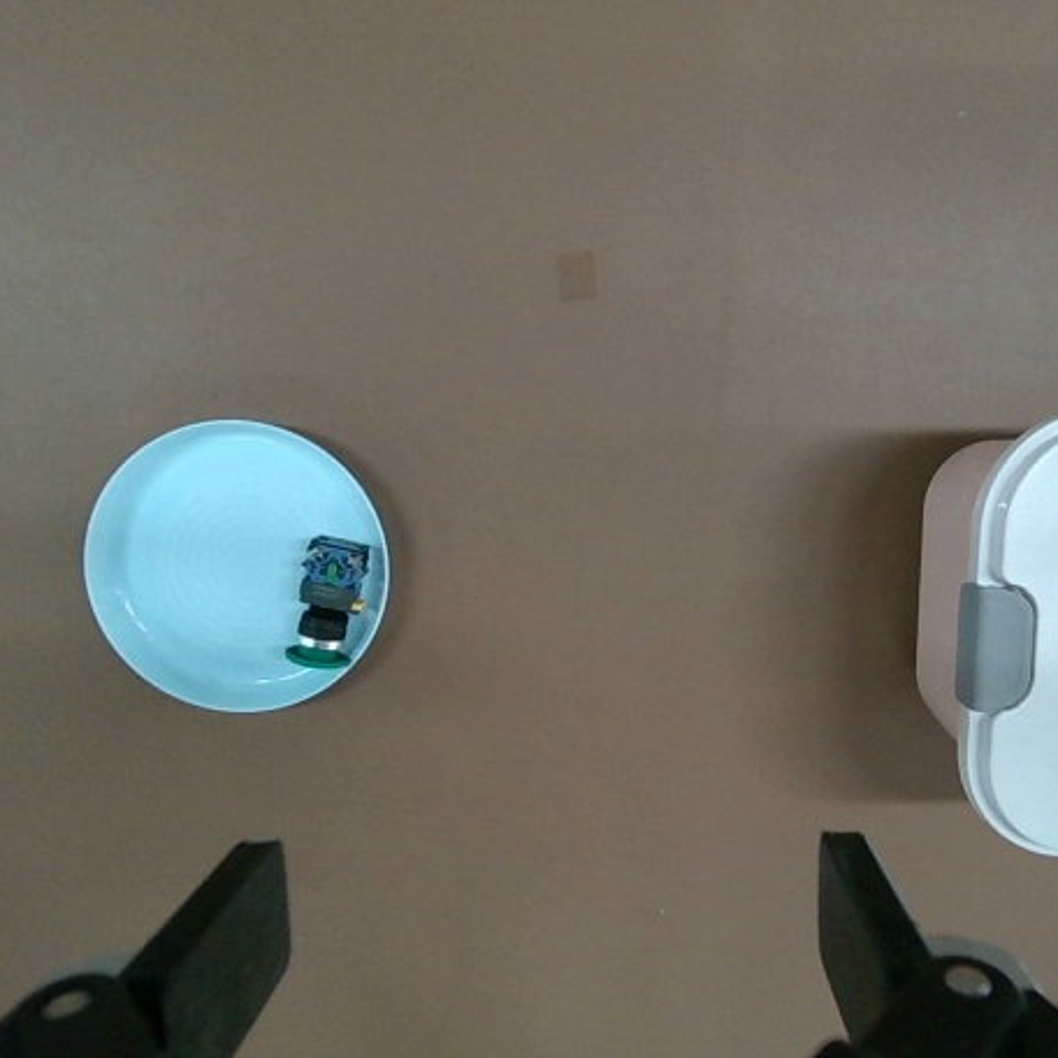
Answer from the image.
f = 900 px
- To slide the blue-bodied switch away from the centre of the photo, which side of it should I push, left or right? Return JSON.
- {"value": "right"}
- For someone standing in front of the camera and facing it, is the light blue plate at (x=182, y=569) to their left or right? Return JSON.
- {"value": "right"}
